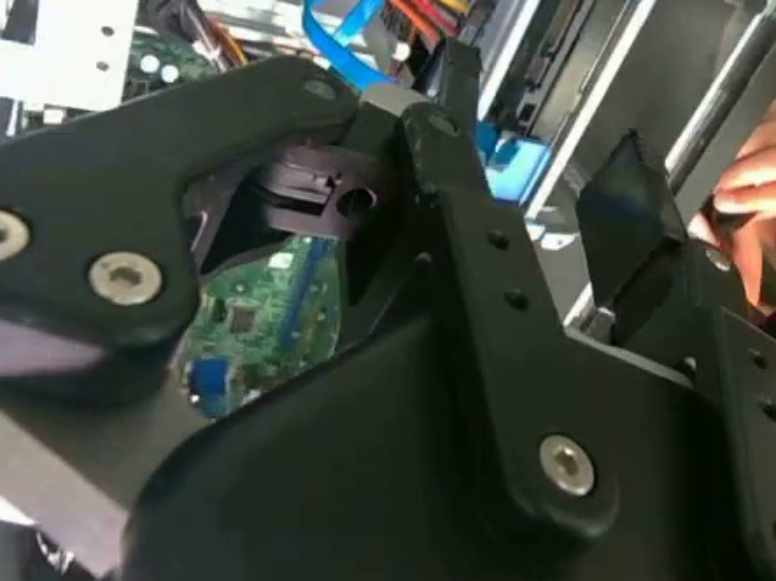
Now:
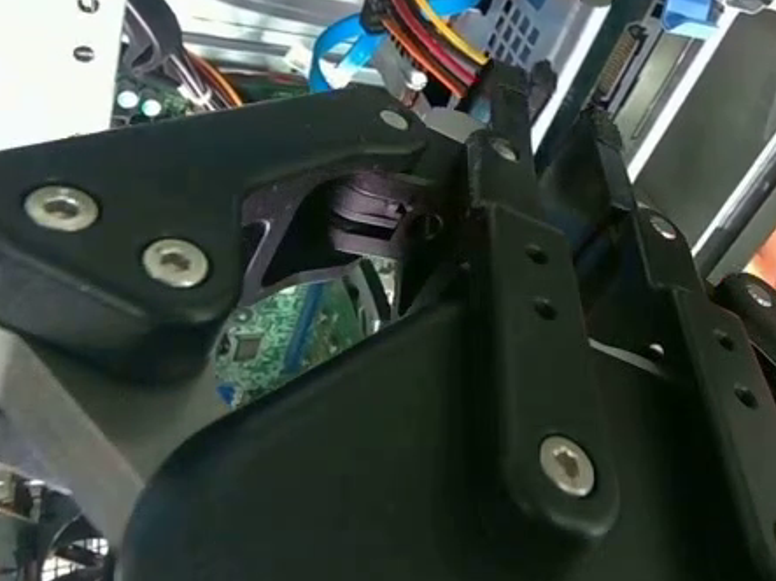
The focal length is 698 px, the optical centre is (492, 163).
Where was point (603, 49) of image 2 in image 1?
[550, 8]
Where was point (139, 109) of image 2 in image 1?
[158, 74]
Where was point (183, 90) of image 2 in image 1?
[197, 46]
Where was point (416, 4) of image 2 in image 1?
out of view
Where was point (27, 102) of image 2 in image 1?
out of view
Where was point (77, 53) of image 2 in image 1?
out of view
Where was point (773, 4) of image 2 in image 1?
out of view
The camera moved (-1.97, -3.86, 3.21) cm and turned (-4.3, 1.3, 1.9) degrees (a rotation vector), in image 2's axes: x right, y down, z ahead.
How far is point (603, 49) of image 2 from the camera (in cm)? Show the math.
Match in image 1: (550, 8)
Lens distortion: small
With the camera's turn undone = (550, 8) rotated by (4.3, -1.3, -1.9) degrees = (529, -49)
Parallax in y = -49 - 49 = -98 px
Pixels from centre = -49 - 163 = -212 px
Depth = (focal length * move down - pixels from centre * move ahead) / parallax = (698 * (-3.86) - (-212) * 3.21) / (-98) = (-2694.28 - (-680.52)) / (-98) = -2013.76 / (-98) = 20.5 cm
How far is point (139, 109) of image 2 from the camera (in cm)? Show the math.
Match in image 1: (158, 74)
Lens distortion: small
With the camera's turn undone = (158, 74) rotated by (4.3, -1.3, -1.9) degrees = (130, 31)
Parallax in y = 31 - 109 = -78 px
Pixels from centre = 31 - 163 = -132 px
Depth = (focal length * move down - pixels from centre * move ahead) / parallax = (698 * (-3.86) - (-132) * 3.21) / (-78) = (-2694.28 - (-423.72)) / (-78) = -2270.56 / (-78) = 29.1 cm
